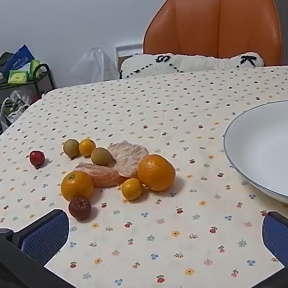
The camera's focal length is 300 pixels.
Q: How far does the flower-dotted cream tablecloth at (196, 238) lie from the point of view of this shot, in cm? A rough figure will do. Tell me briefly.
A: 28 centimetres from the camera.
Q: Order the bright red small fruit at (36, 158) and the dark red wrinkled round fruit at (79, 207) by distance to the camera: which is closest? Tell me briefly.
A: Pretty sure it's the dark red wrinkled round fruit.
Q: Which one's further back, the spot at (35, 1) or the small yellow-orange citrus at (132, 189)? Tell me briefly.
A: The farther one is the spot at (35, 1).
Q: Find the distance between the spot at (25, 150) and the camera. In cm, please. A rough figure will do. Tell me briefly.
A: Its depth is about 49 centimetres.
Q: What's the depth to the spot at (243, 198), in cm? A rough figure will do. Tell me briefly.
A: Estimated at 31 centimetres.
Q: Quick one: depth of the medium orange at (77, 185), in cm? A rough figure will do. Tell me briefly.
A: 34 centimetres, roughly.
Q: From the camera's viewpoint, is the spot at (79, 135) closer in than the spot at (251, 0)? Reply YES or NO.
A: YES.
